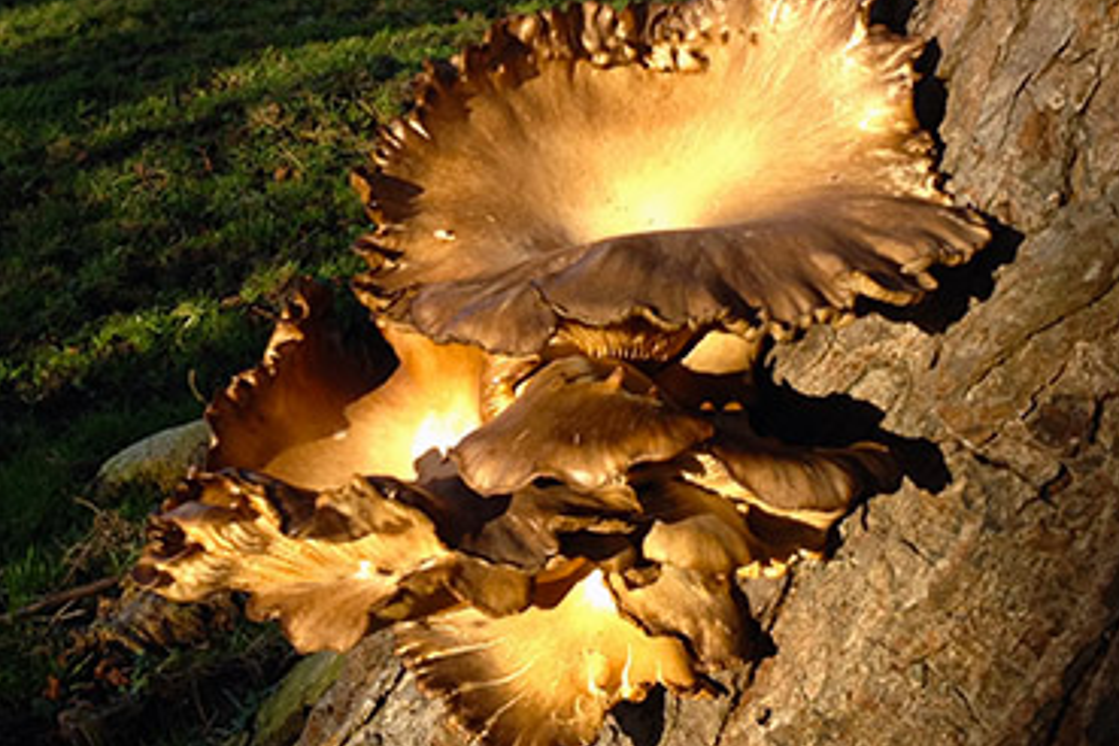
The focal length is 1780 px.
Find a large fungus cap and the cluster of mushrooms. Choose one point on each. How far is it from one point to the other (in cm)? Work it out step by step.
Large fungus cap: pixel (662, 177), depth ≈ 55.7 cm
Cluster of mushrooms: pixel (574, 356), depth ≈ 54.6 cm
Offset across the image ≈ 6.1 cm
Depth offset = 55.7 - 54.6 = 1.1 cm
Distance = sqrt(offset across the image^2 + depth offset^2) = sqrt(6.1^2 + 1.1^2) = 6.2 cm
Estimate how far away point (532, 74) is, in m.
0.56
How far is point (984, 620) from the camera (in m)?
0.55
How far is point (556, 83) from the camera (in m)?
0.56
